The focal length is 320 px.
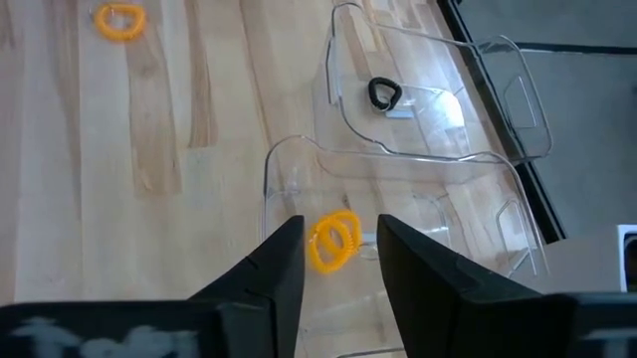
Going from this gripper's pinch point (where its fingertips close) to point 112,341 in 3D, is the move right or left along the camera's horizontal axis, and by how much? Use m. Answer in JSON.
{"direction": "left", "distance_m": 0.033}

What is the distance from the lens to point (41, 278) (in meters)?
0.27

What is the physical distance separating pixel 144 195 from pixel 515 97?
52.1 cm

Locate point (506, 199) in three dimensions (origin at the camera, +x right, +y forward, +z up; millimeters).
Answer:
(264, 448, -32)

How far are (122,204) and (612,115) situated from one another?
9.386ft

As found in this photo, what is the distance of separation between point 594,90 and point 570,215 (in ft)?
3.49

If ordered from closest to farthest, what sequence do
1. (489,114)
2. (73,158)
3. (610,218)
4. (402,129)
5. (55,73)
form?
1. (73,158)
2. (55,73)
3. (402,129)
4. (489,114)
5. (610,218)

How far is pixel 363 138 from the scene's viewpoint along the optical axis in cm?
41.3

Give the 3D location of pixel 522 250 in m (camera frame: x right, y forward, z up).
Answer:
(0.261, 0.408, -0.093)

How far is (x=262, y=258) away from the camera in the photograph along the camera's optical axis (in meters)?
0.07

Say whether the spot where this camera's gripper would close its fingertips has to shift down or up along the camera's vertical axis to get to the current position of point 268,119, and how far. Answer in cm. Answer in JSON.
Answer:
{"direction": "up", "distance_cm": 8.6}

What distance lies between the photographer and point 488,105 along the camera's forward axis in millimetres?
500

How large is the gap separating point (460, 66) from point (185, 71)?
417mm

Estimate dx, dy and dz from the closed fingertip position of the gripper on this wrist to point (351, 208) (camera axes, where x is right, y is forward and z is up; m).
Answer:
(0.030, 0.264, -0.018)

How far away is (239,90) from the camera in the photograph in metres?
0.39

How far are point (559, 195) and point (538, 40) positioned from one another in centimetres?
116.0

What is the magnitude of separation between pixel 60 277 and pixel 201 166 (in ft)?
0.50

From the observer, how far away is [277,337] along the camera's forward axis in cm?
6.1

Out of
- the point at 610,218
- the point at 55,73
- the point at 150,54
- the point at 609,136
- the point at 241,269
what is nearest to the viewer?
the point at 241,269

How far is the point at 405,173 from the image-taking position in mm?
413

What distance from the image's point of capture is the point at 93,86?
337mm

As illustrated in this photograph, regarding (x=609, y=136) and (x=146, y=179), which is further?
(x=609, y=136)

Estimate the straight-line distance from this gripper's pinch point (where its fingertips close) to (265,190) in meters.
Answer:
0.25

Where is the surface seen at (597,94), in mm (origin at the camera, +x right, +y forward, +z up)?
(1905, 2171, 554)

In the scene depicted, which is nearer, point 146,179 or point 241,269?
point 241,269

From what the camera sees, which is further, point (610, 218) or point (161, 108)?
point (610, 218)

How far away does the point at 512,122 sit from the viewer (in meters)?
0.48
